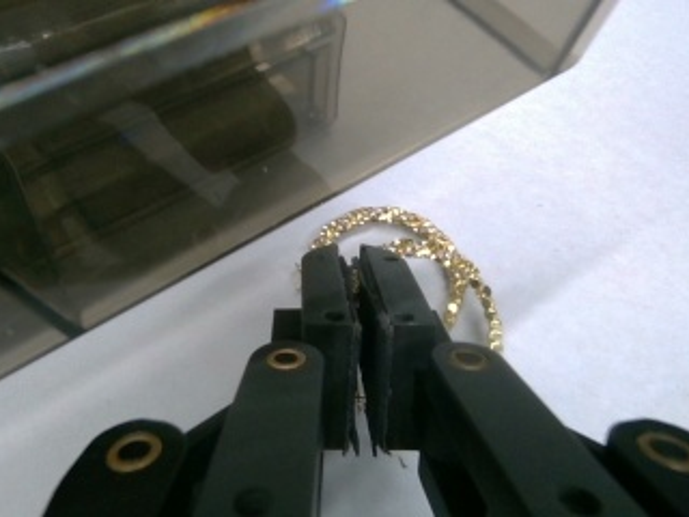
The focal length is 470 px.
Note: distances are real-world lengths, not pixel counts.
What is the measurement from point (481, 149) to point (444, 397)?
0.362 feet

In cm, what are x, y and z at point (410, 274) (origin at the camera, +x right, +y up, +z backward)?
(1.3, -0.3, -9.4)

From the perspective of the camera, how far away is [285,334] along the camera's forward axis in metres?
0.085

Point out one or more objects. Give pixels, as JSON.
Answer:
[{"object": "gold chain", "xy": [431, 253]}]

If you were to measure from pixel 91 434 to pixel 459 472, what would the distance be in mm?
85

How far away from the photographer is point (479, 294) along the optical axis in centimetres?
12.6

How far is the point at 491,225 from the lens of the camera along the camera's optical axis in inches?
5.67

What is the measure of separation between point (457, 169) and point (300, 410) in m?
0.112

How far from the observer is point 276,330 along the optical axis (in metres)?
0.086

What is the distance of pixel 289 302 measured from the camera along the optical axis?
4.92 inches

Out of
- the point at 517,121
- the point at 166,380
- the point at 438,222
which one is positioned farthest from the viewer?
the point at 517,121

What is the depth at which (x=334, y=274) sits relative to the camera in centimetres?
9.5

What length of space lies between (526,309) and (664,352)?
36 mm

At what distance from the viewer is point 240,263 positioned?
0.130 m

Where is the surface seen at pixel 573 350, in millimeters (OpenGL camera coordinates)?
(59, -24, -127)

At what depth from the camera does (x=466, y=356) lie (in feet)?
0.245

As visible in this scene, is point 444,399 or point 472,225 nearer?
point 444,399

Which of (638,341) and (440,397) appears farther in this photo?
(638,341)
